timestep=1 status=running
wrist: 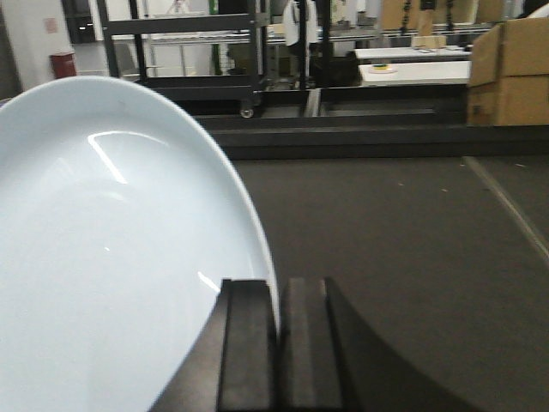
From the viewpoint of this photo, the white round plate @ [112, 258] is 16.8 centimetres away.
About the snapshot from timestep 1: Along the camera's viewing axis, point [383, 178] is 100.7 centimetres out.
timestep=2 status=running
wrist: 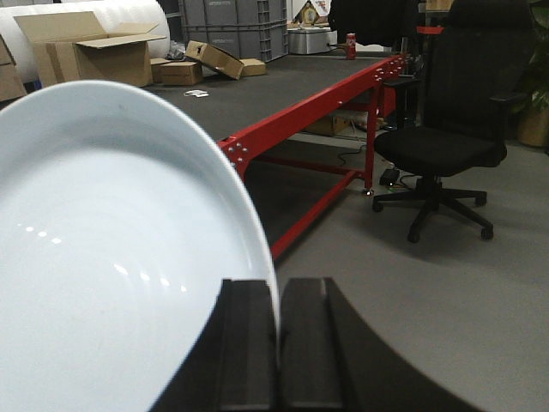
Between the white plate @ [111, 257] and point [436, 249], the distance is 202.9 centimetres.
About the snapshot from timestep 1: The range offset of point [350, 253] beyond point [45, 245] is 56.3 centimetres.
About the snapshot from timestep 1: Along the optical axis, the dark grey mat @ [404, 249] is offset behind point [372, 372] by 67.2 centimetres.
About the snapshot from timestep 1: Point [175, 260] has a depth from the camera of 16.4 centimetres.
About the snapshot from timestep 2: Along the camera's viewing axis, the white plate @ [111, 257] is 16.8 centimetres out.
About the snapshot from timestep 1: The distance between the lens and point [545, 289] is 63.3 centimetres.
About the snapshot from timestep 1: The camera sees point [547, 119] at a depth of 113.1 centimetres.
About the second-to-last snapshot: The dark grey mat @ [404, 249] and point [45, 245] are 65.8 centimetres apart.
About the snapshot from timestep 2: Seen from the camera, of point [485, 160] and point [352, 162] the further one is point [352, 162].
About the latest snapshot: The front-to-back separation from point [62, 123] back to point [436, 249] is 183.2 centimetres.
